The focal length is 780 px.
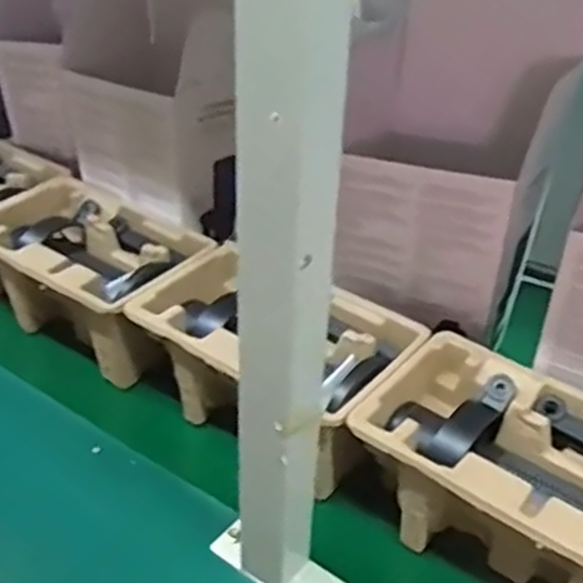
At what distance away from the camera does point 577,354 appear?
1.954 ft

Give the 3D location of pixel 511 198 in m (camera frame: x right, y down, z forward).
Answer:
(0.170, -0.072, 0.613)

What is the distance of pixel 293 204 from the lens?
0.38 metres

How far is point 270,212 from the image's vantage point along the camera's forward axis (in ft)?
1.26

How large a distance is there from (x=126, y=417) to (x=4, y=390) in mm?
164

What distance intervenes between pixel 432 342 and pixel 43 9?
589 millimetres

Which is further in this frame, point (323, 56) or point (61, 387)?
point (61, 387)

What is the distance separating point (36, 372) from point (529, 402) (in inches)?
19.38

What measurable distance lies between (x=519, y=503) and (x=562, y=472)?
78mm

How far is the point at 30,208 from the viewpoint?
0.82 m

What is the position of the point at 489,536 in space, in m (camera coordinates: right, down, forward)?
(0.146, 0.180, 0.563)

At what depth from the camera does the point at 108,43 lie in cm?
83.1

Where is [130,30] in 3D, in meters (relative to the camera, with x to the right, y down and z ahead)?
(-0.170, -0.274, 0.836)

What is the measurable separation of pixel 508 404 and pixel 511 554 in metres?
0.11

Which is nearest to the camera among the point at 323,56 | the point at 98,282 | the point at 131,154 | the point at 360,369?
the point at 323,56

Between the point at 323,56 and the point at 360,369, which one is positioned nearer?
the point at 323,56

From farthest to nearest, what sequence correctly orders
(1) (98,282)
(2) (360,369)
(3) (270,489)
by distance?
(1) (98,282) → (2) (360,369) → (3) (270,489)

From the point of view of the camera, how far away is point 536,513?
50.0cm

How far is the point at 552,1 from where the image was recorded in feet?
2.83

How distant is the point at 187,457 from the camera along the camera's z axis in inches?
29.77

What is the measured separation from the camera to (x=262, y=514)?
0.52 metres

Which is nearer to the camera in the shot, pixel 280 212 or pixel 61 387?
pixel 280 212

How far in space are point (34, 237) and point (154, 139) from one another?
15.3 centimetres
